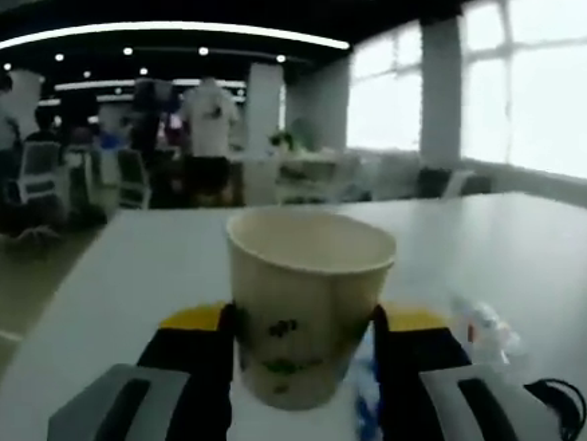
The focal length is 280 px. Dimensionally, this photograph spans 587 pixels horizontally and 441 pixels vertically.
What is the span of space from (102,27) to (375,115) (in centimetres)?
419.2

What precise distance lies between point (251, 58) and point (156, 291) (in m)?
5.744

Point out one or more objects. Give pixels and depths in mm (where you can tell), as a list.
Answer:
- white table (531, 245): 621 mm
- bottle (484, 333): 263 mm
- cream paper cup (308, 272)

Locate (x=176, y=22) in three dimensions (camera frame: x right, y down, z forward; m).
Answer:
(-1.584, -2.536, 2.832)

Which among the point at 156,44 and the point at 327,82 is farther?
the point at 327,82

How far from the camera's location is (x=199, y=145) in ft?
7.734

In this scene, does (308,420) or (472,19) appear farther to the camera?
(472,19)

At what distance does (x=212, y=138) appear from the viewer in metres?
2.377

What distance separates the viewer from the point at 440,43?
2.413 metres

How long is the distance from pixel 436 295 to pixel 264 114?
17.959ft

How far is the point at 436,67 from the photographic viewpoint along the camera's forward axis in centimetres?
256.7

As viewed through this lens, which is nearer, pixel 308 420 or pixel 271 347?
pixel 271 347

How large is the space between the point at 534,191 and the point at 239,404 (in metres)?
2.612

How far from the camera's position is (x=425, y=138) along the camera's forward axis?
9.558 ft

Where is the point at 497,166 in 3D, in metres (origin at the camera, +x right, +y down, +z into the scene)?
(1.885, -0.433, 2.099)

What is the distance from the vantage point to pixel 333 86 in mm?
4763

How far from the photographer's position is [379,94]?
3661mm

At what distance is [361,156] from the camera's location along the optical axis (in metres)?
2.695
